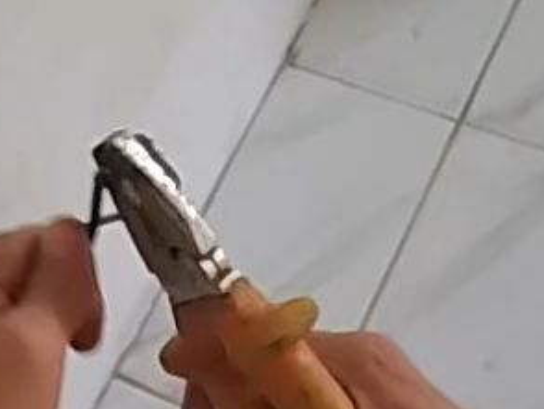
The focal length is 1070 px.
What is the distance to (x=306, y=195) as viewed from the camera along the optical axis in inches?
42.98

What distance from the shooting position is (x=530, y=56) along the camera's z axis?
4.027 feet

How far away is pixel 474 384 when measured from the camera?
99.5 cm

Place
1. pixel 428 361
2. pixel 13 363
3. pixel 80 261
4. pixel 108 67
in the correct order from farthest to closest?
pixel 428 361 > pixel 108 67 > pixel 80 261 > pixel 13 363

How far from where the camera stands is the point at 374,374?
1.228 ft

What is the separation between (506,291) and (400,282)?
9.5cm

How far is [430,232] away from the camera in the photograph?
3.461ft

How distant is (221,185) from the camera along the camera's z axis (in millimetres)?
1110

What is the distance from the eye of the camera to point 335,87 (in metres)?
1.19

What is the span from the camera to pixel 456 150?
3.635ft

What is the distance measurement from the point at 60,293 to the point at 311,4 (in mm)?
934

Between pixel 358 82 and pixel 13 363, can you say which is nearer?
pixel 13 363

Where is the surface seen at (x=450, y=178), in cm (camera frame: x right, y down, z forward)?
(17.4, -2.5, 108.6)

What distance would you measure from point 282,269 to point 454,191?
0.19 m

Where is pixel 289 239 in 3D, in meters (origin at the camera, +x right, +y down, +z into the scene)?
(0.017, 0.035, 1.063)

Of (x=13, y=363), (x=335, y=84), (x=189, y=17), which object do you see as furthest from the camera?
(x=335, y=84)

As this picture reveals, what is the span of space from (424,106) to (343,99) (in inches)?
3.39

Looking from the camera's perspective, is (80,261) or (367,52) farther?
(367,52)

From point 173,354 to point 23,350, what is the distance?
0.227 feet

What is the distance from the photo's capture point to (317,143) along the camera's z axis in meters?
1.13

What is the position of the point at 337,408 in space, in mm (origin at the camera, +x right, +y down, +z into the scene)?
(22, 68, 362)

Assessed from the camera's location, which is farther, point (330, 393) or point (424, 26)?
point (424, 26)

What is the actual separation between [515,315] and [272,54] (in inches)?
14.94
